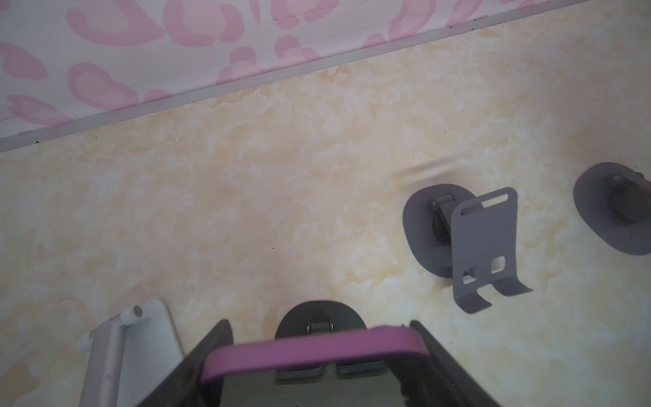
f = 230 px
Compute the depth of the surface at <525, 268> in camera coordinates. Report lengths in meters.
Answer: 0.207 m.
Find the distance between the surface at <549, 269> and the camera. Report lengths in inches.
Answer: 8.1 in.
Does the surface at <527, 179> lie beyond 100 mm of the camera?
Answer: Yep.
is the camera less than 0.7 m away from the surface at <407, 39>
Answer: Yep.
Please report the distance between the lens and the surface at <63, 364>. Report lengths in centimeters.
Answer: 19.1 cm.
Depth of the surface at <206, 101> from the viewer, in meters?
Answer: 0.265 m.
